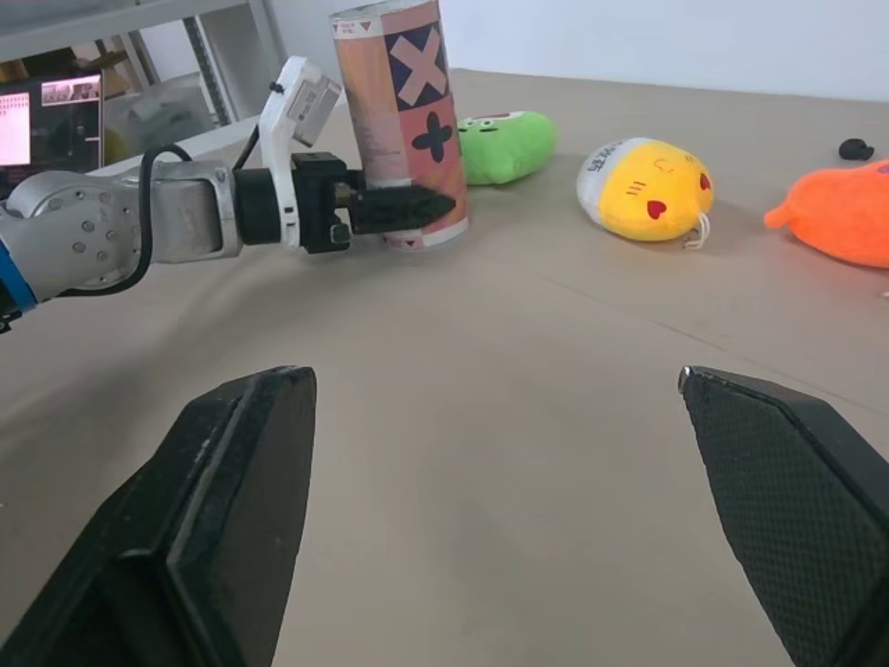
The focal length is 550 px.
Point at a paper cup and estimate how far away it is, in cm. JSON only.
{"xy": [391, 42], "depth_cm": 30.2}
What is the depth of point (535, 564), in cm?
17.5
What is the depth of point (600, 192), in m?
0.339
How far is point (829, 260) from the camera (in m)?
0.284
